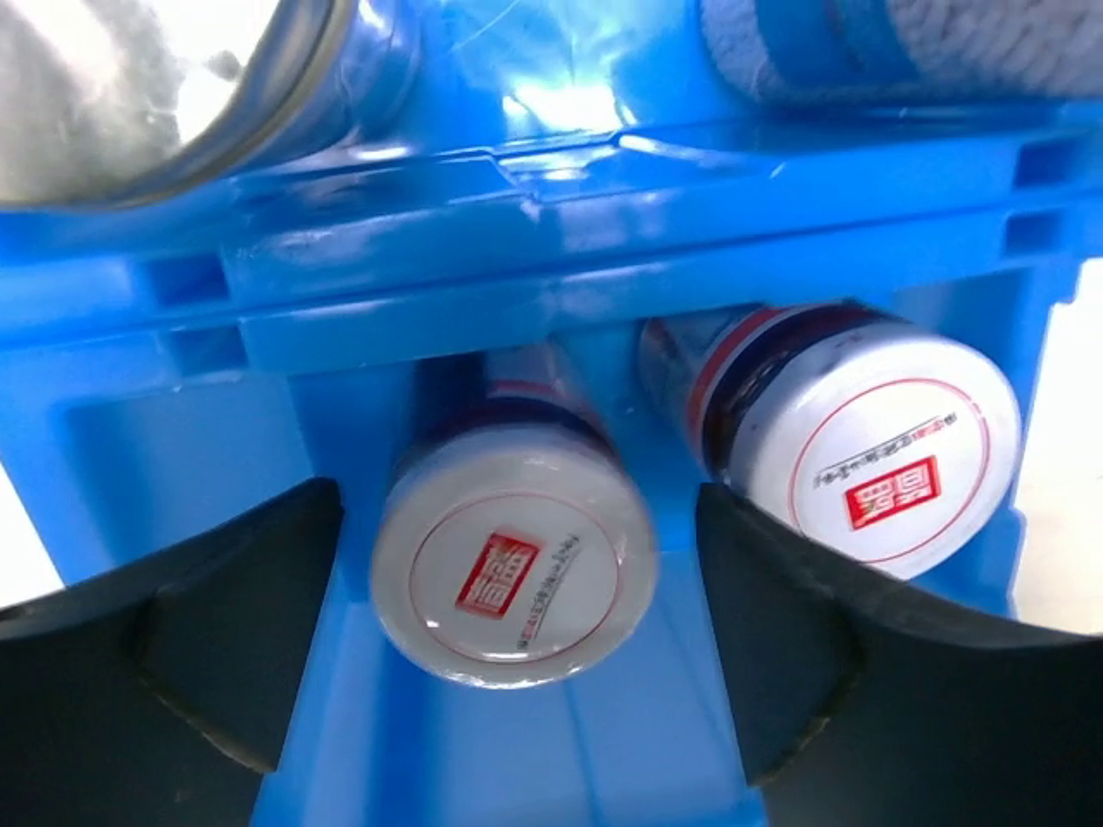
the red-marked silvery lid at pixel <512, 560> width across	0.05 metres
distant one of the red-marked silvery lid at pixel <512, 560>, the silver-capped container at pixel <171, 87>	the red-marked silvery lid
